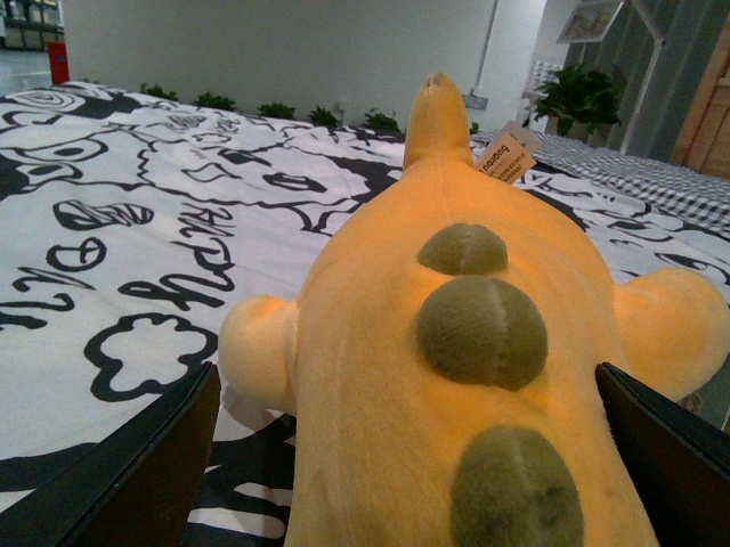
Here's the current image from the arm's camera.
The soft orange-yellow plush toy @ (x=365, y=388) is at a depth of 3.4 in.
Of the two, point (x=67, y=398) and point (x=554, y=303), the one nearest the camera is point (x=554, y=303).
The soft orange-yellow plush toy @ (x=365, y=388) lies at a distance from point (x=15, y=279) of about 11.6 in.
In this image, the depth of point (x=180, y=247) is roughly 14.2 in.
The direct distance between point (x=332, y=492) and point (x=215, y=231) works out to 14.3 in.
